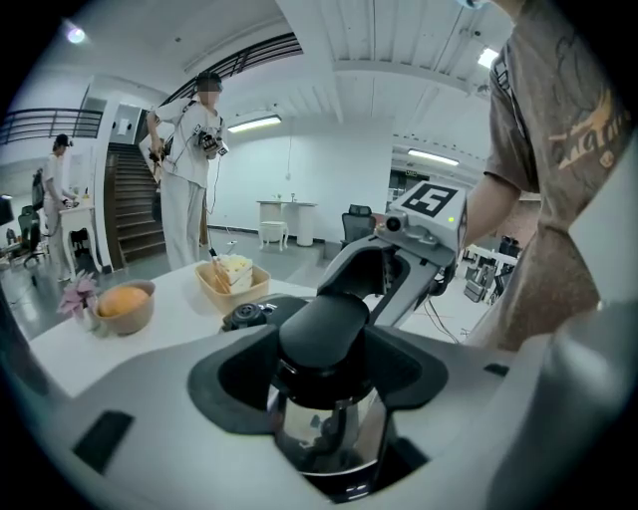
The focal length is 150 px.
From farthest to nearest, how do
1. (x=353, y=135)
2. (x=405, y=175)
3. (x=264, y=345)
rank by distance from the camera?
(x=405, y=175)
(x=353, y=135)
(x=264, y=345)

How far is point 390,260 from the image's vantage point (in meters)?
0.17

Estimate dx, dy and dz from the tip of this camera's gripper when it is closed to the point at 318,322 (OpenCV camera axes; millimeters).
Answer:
(-9, 1, 1)

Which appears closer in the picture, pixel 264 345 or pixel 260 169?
pixel 264 345

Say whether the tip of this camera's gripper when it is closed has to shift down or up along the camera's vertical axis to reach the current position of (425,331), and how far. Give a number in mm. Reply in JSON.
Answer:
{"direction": "down", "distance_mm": 707}

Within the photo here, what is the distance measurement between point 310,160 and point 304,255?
187.2 cm

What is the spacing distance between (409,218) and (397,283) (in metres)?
0.08

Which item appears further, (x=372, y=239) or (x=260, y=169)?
(x=260, y=169)

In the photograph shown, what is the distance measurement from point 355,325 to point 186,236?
1167 millimetres

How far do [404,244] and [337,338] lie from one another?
0.13m

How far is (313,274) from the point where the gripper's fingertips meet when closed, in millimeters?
2127

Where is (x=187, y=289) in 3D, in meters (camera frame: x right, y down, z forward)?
(-0.307, 0.084, 0.279)

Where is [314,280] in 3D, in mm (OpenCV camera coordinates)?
(-72, 376, 2074)

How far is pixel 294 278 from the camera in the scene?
65.54 inches

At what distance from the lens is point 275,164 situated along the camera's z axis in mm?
2791

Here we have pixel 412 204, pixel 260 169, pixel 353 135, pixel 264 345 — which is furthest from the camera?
pixel 260 169

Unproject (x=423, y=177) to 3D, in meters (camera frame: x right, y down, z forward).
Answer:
(3.052, -2.244, 3.637)

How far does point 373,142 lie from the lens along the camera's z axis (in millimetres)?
2310

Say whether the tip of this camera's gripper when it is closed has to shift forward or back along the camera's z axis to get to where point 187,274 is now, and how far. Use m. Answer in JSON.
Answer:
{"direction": "forward", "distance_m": 0.224}

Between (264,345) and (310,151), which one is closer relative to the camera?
(264,345)

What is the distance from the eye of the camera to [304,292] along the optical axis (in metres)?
0.35

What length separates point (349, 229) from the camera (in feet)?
6.93

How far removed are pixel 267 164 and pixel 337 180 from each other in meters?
1.54

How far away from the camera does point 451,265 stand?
5.05 inches

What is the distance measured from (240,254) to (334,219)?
69.83 inches

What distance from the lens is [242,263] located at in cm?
27.7

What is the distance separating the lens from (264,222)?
2.21 meters
